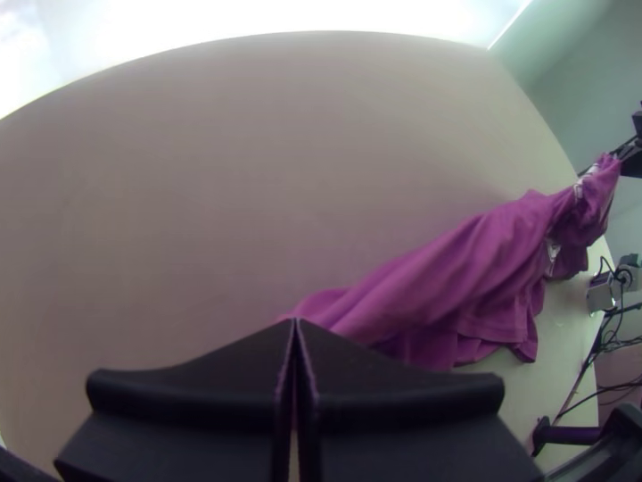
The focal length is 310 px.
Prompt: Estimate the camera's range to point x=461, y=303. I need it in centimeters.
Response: 30.2cm

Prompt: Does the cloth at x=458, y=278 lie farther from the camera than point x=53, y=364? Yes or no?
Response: Yes

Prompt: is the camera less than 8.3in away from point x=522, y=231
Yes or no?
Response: No

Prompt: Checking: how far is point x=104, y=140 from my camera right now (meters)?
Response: 0.262m

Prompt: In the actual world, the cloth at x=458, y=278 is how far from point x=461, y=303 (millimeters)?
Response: 31mm

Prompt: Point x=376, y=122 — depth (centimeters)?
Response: 38.9cm

